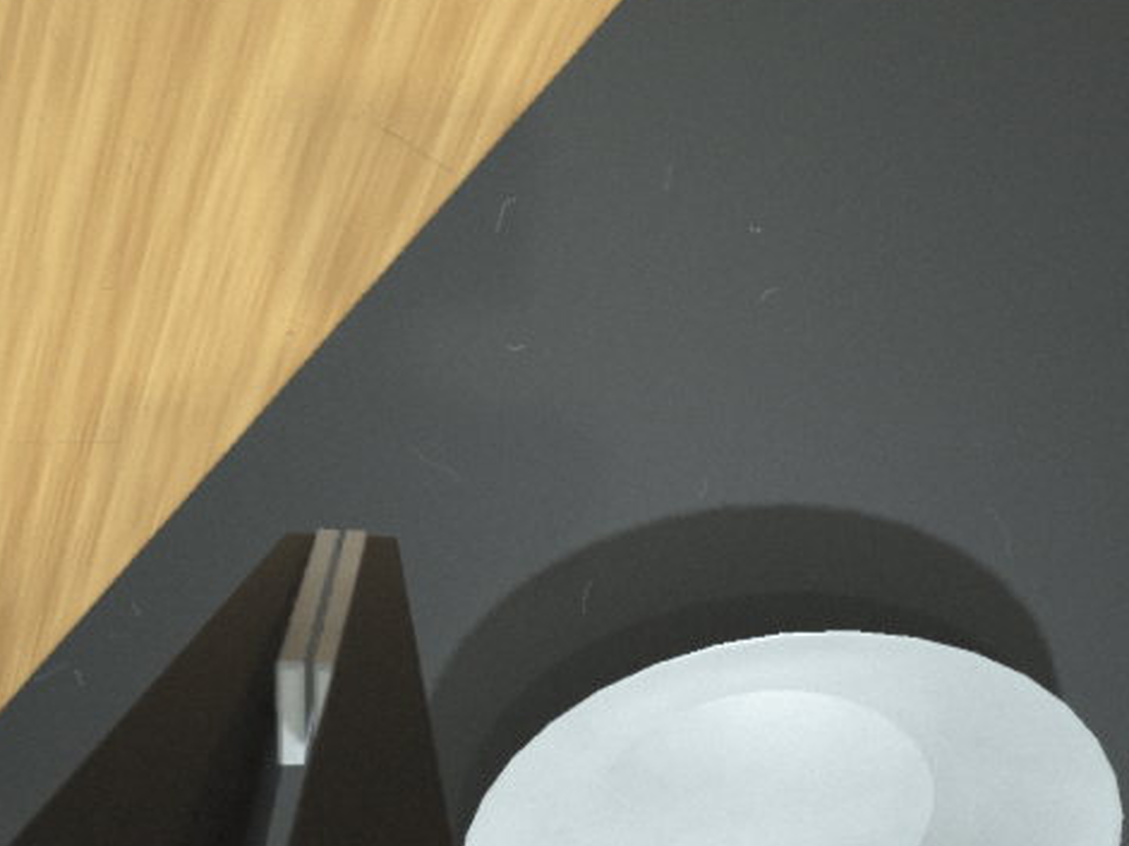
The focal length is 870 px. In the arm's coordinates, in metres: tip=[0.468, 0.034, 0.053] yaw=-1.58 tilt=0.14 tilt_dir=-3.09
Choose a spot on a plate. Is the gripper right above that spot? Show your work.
Plate: pixel (804, 784)
Where the gripper would land: (395, 264)
Error right in the picture ~ 0.118 m
Error up in the picture ~ -0.148 m
Picture right, in the arm's axes = (cos(yaw), sin(yaw)) = (cos(-1.58), sin(-1.58)) = (-0.009, -1.000)
Picture up, in the arm's axes = (-sin(yaw), cos(yaw)) = (1.000, -0.009)
Move = error right * picture right + error up * picture up = 0.118 * (-0.009, -1.000) + (-0.148) * (1.000, -0.009) = (-0.149, -0.117) m
New position = tip + move = (0.468, 0.034) + (-0.149, -0.117) = (0.319, -0.083) m
Length of the move = sqrt((-0.149)**2 + (-0.117)**2) = 0.189 m
Lined up (within 0.02 m)? 0.189 >= 0.02, so no
